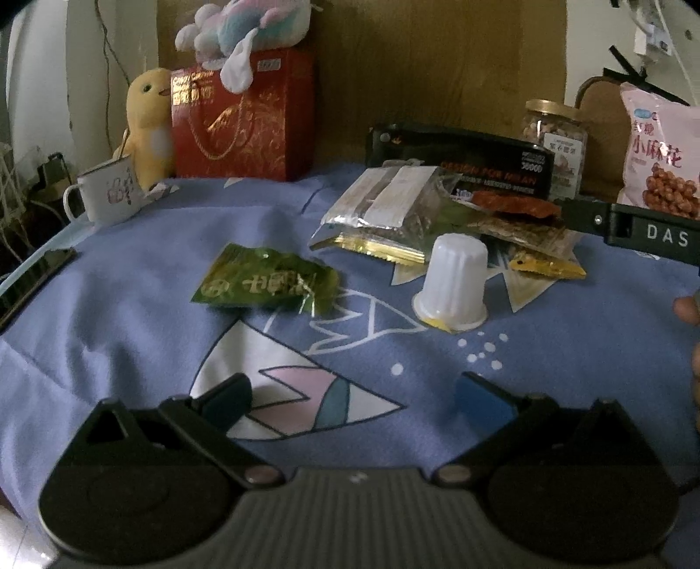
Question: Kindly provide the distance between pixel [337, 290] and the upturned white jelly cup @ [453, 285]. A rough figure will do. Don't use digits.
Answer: seven centimetres

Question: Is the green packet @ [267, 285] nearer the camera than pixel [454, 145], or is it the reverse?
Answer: the green packet @ [267, 285]

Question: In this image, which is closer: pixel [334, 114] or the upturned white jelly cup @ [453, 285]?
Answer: the upturned white jelly cup @ [453, 285]

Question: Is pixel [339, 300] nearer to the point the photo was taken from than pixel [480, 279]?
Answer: no

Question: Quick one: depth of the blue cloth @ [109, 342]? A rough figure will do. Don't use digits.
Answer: sixteen centimetres

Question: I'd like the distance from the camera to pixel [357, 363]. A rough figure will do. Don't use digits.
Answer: sixteen centimetres

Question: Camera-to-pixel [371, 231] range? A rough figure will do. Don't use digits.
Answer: twenty-one centimetres

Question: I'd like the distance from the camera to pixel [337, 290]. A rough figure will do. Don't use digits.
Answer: twenty-one centimetres

